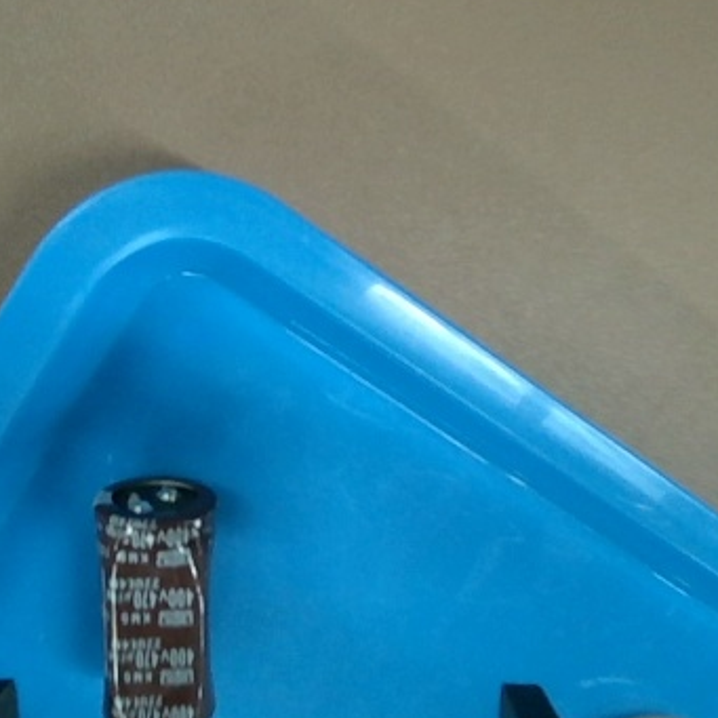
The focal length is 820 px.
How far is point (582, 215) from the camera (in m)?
0.212
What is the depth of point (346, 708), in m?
0.242
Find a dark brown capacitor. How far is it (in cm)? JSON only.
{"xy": [154, 611], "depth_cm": 19.4}
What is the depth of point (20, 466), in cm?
20.1
